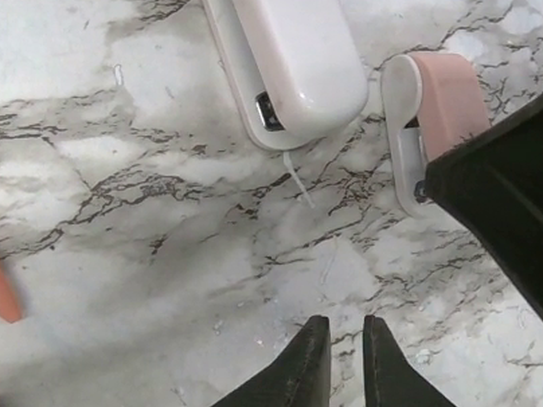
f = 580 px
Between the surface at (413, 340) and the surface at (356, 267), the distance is 4.3 centimetres.
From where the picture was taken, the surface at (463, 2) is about 25.8 centimetres away.
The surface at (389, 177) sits 24.0 centimetres from the camera.
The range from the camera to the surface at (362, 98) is 18.3 centimetres.
